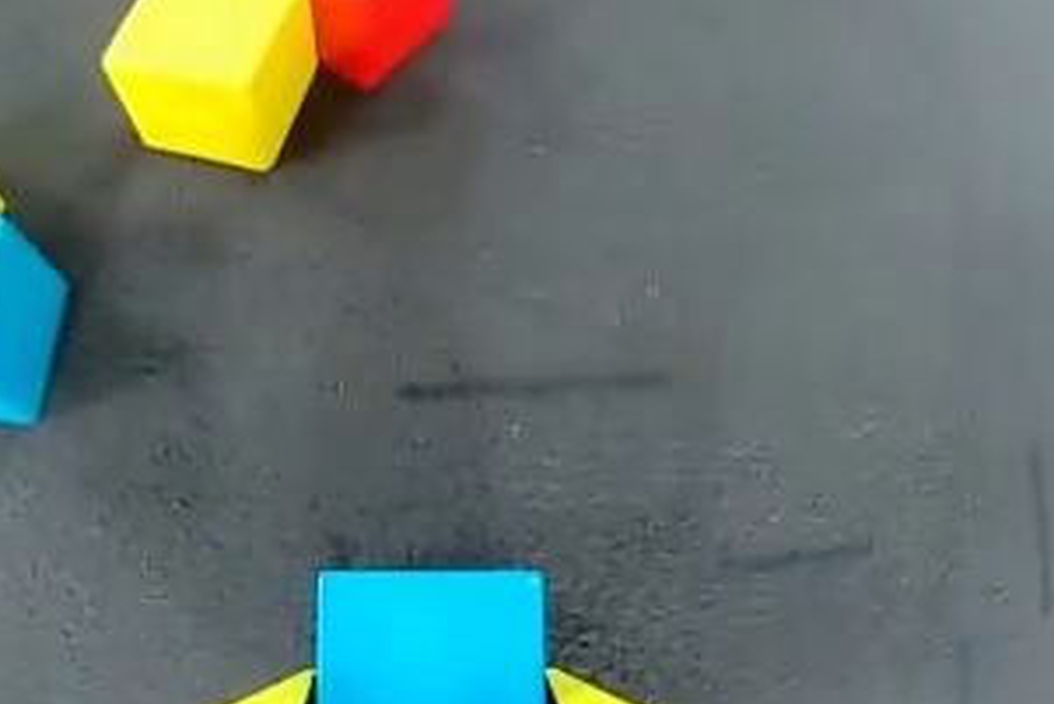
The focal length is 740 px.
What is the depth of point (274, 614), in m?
0.122
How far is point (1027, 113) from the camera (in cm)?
16.6
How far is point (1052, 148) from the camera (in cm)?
16.4
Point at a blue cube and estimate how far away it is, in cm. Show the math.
Pixel: (428, 667)
Edge pixels: (316, 681), (548, 681)
Span in the image = 548 - 316 = 232 px
Real span: about 3.0 cm
Depth = focal length * real span / span in the image = 740 * 3.0 / 232 = 9.6 cm
